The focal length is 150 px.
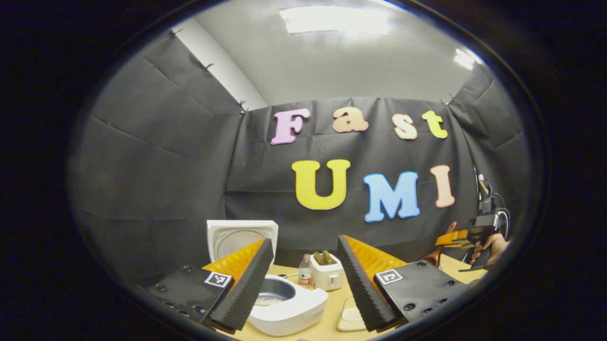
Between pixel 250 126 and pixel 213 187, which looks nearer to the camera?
pixel 213 187

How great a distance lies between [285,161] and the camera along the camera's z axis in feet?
3.382

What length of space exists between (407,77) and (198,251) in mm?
3407

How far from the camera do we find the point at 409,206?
2.350 ft

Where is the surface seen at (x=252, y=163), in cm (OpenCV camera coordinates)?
(-39.2, -6.9, 109.6)

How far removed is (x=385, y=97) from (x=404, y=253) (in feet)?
4.327

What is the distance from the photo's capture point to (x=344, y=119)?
102.7 cm

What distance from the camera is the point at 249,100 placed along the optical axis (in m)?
2.446

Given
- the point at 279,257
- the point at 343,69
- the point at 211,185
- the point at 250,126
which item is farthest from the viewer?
the point at 343,69

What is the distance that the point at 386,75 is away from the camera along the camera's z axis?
1.687 m

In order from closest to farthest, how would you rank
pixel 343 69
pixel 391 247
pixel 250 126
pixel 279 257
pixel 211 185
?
pixel 391 247 < pixel 279 257 < pixel 211 185 < pixel 250 126 < pixel 343 69

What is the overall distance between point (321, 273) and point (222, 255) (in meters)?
0.420

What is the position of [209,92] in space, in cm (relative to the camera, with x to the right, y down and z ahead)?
(-72.1, -68.3, 83.2)

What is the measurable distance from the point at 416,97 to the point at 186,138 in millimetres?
3281

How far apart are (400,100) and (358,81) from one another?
1.514 m

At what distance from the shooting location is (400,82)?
171.7 cm

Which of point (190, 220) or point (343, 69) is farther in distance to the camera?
point (343, 69)

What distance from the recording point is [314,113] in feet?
3.699

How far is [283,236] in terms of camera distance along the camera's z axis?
869mm

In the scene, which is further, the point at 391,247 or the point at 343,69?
the point at 343,69

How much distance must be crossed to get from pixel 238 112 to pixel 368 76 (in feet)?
6.923

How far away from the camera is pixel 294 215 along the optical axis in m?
0.896

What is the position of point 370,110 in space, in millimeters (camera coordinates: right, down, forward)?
(509, -538, 1007)
